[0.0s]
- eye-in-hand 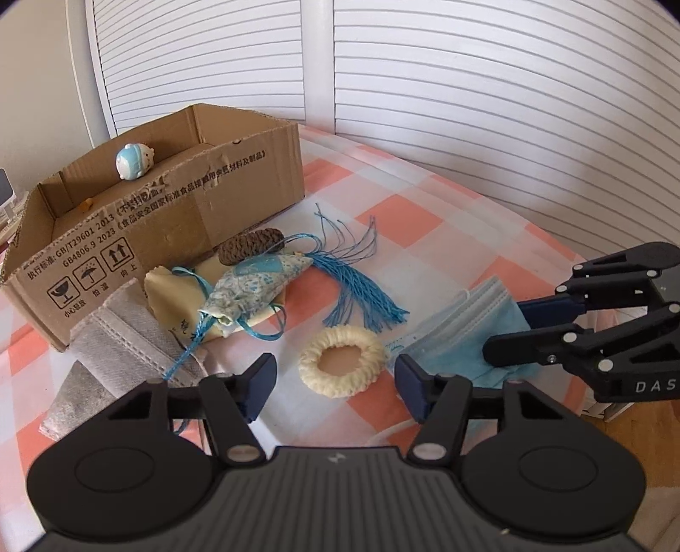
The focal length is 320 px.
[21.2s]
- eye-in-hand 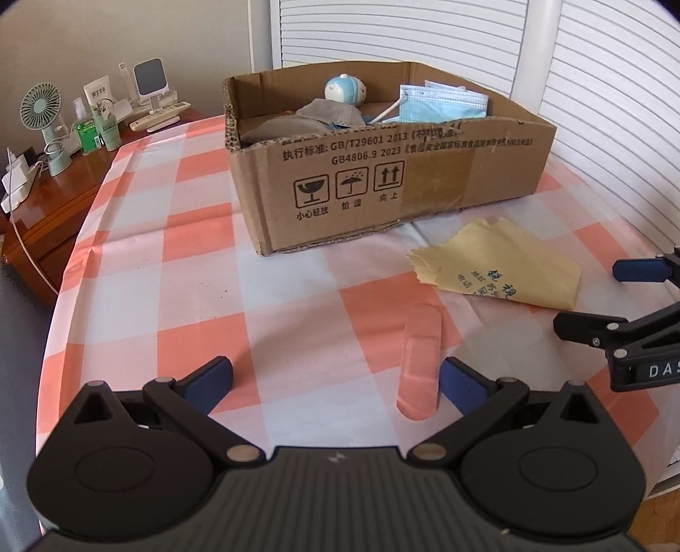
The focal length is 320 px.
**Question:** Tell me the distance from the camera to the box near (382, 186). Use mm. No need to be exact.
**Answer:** 188 mm

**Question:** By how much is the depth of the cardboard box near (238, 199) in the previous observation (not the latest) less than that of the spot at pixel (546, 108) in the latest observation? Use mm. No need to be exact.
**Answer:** 117 mm

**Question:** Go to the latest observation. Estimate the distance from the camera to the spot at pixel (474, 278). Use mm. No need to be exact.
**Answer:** 182 mm

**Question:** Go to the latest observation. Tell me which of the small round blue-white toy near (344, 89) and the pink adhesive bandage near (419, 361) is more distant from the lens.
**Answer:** the small round blue-white toy

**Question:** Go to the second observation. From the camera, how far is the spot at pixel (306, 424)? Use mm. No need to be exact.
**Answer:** 135 mm

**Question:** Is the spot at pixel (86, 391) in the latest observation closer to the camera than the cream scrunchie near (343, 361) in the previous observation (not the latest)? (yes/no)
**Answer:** yes

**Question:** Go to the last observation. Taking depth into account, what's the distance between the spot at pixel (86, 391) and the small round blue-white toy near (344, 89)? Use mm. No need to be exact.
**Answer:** 365 mm

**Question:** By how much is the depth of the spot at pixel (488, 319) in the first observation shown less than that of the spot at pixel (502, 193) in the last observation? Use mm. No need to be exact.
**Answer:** 74 mm

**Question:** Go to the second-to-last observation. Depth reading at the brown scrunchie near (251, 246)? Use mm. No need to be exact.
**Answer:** 200 mm

